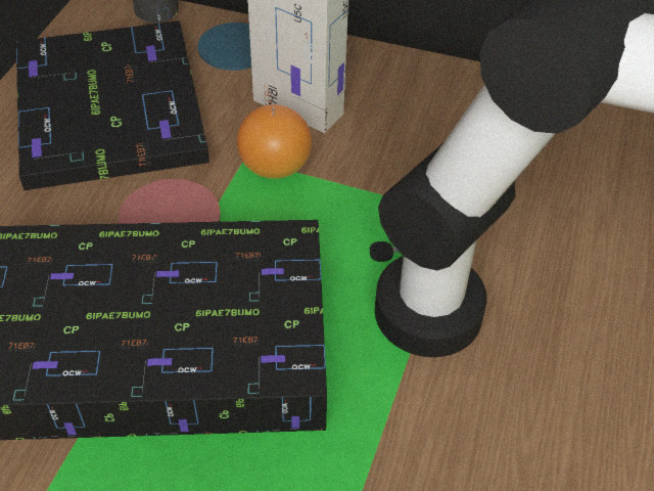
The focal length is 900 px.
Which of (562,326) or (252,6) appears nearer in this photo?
(562,326)

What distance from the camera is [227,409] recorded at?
27.16 inches

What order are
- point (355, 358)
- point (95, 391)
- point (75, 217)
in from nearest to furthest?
point (95, 391) < point (355, 358) < point (75, 217)

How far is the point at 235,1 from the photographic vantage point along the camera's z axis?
1251 millimetres

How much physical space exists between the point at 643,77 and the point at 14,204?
0.609 meters

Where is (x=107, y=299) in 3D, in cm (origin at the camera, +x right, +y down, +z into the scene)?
(-17.9, 4.4, 73.7)

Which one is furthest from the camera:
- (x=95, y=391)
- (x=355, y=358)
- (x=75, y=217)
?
(x=75, y=217)

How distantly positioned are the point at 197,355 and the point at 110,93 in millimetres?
376

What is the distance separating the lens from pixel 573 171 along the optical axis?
921mm

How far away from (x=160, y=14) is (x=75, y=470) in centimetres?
57.5

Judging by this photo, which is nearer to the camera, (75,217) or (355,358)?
(355,358)

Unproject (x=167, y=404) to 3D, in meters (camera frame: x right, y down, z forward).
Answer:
(-0.121, 0.120, 0.681)

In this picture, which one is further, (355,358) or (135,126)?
(135,126)

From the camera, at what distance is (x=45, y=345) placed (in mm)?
706

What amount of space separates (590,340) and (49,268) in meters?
0.466

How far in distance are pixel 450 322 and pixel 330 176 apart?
0.756ft

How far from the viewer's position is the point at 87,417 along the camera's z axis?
69.0 cm

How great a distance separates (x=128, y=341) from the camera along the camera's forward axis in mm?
710

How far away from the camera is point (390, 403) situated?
739 mm

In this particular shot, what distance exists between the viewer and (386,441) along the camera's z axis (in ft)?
2.352

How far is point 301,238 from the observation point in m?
0.783

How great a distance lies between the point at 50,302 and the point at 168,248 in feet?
0.350

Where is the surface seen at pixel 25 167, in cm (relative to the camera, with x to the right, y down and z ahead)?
(-29.5, -7.6, 88.1)
